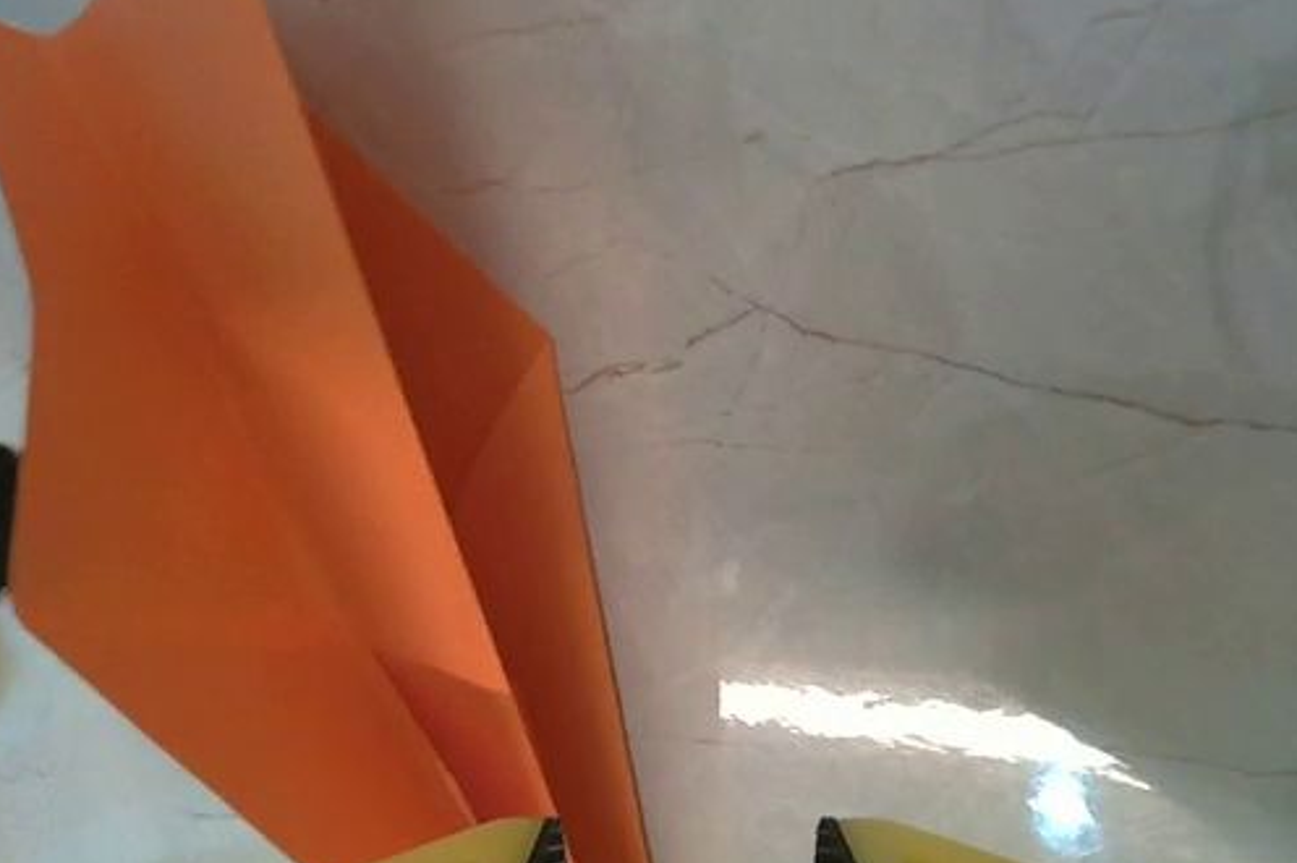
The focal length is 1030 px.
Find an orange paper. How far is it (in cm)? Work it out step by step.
Position in the image: (304, 529)
Opposite edges: (15, 553), (569, 447)
Size in pixels = sqrt((569 - 15)**2 + (553 - 447)**2) = 564 px
Physical size ~ 7.7 cm
Distance = focal length * physical size / size in pixels = 1030 * 7.7 / 564 = 14.1 cm
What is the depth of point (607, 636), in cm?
13.6
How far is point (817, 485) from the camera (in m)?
0.112
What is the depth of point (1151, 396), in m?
0.091
